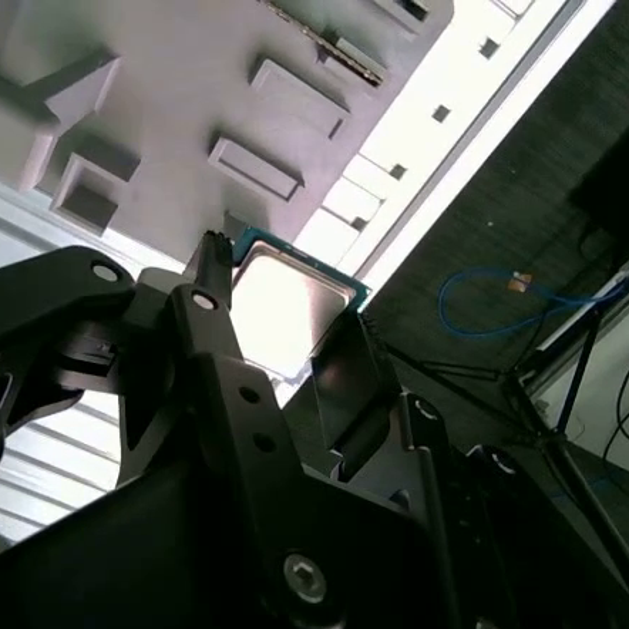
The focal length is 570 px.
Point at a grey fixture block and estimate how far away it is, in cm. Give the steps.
Position in the image: (292, 96)
Edges: (256, 72), (339, 127)
Span in the image = √((339 - 256)² + (127 - 72)²) = 100 px
Real span ≈ 5.5 cm
Depth = focal length · real span / span in the image = 570 · 5.5 / 100 = 31.4 cm
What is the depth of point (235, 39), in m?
0.30
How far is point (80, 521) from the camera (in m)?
0.07
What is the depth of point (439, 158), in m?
0.34
